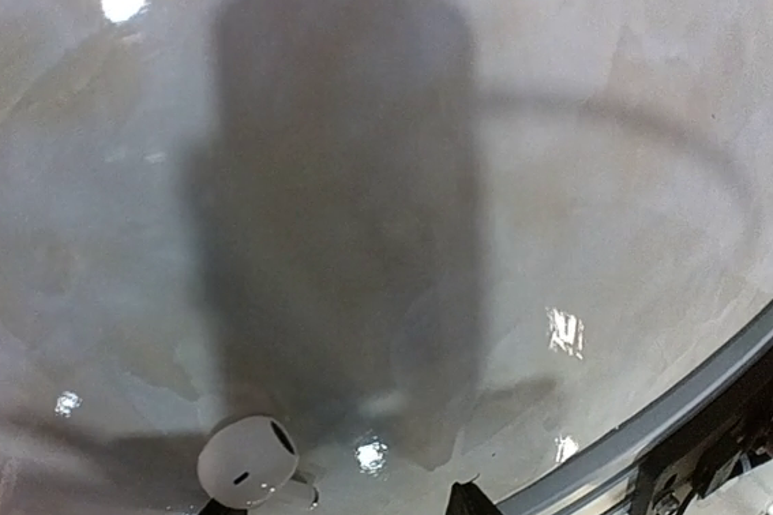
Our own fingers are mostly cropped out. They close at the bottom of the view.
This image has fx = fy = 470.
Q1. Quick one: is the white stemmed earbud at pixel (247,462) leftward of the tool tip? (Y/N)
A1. Y

